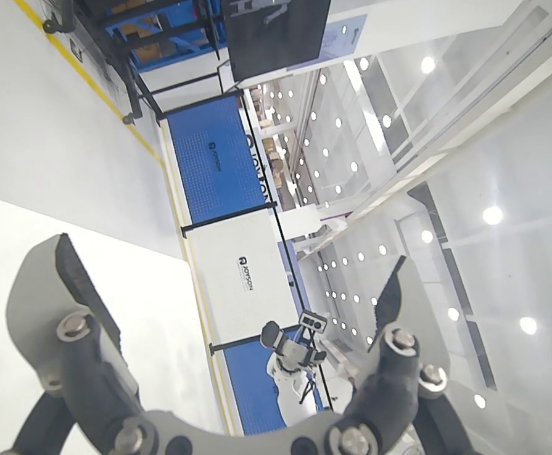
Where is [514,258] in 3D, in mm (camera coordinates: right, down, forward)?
(3112, 398, 4023)

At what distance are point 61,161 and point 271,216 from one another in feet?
7.853

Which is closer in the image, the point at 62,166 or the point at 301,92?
the point at 62,166

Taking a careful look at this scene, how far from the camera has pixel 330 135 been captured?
692.2cm

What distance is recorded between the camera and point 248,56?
247.7 cm

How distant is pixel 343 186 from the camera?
6.921m

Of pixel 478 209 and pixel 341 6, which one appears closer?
pixel 341 6

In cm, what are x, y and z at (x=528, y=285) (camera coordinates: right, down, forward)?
(320.4, 72.8, 387.3)

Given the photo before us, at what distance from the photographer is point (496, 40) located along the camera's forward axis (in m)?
3.599

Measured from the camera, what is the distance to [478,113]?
12.536ft

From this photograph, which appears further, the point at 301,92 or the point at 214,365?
the point at 301,92

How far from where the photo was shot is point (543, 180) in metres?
3.580

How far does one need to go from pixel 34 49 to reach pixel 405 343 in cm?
205.2

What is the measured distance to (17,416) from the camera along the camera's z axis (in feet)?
0.681

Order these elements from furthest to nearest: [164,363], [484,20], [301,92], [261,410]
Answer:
[301,92], [484,20], [261,410], [164,363]

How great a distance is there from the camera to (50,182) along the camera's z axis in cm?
125.9

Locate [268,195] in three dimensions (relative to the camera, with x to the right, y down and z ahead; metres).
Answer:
(-0.093, -0.381, 3.611)

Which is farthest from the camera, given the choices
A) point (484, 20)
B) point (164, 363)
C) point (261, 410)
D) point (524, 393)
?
point (524, 393)

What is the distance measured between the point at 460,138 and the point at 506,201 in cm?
102.6

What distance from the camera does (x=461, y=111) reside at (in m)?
4.129

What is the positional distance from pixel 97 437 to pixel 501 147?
5.035m

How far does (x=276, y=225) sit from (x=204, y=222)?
85.4 cm

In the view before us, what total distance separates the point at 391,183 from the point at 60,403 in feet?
18.576
